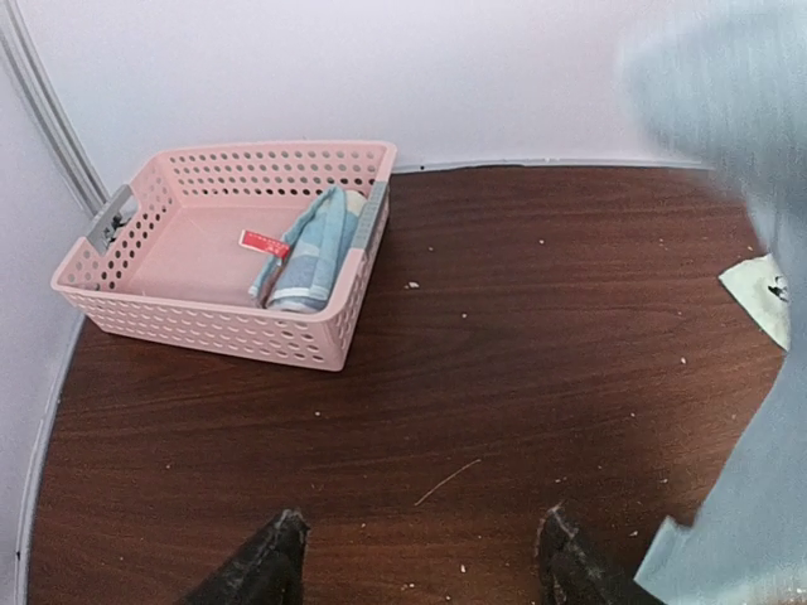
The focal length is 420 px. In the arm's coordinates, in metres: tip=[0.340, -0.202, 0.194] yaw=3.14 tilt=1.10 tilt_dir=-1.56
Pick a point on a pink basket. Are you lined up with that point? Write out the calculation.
Pink basket: pixel (169, 282)
Going straight down, the gripper lands at: (421, 577)
Offset right in the image: about -0.260 m
Offset up in the image: about 0.250 m
Image right, in the arm's axes = (cos(yaw), sin(yaw)) = (cos(3.14), sin(3.14)) = (-1.000, 0.002)
Image up, in the arm's axes = (-sin(yaw), cos(yaw)) = (-0.002, -1.000)
Move = offset right * image right + offset up * image up = -0.260 * (-1.000, 0.002) + 0.250 * (-0.002, -1.000) = (0.260, -0.251) m
Goal = tip + move = (0.340, -0.202) + (0.260, -0.251) = (0.600, -0.453) m
Distance to move = sqrt(0.260^2 + (-0.251)^2) = 0.361 m
Lined up (within 0.02 m)? 0.361 >= 0.02, so no
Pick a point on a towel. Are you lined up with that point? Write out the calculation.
Towel: pixel (320, 236)
Going straight down, the gripper lands at: (421, 577)
Offset right in the image: about -0.081 m
Offset up in the image: about 0.241 m
Image right, in the arm's axes = (cos(yaw), sin(yaw)) = (cos(3.14), sin(3.14)) = (-1.000, 0.002)
Image up, in the arm's axes = (-sin(yaw), cos(yaw)) = (-0.002, -1.000)
Move = offset right * image right + offset up * image up = -0.081 * (-1.000, 0.002) + 0.241 * (-0.002, -1.000) = (0.081, -0.241) m
Goal = tip + move = (0.340, -0.202) + (0.081, -0.241) = (0.421, -0.443) m
Distance to move = sqrt(0.081^2 + (-0.241)^2) = 0.254 m
Lined up (within 0.02 m)? 0.254 >= 0.02, so no
